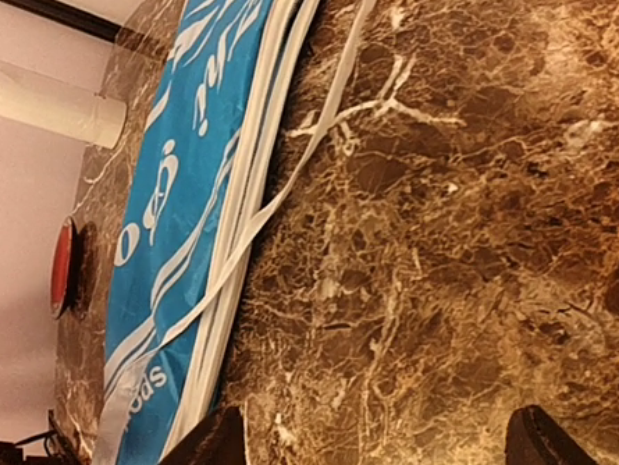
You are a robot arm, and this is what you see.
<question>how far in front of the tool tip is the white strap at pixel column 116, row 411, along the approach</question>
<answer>13 centimetres</answer>
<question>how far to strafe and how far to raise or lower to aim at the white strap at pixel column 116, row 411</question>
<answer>left by 19 centimetres and down by 18 centimetres</answer>
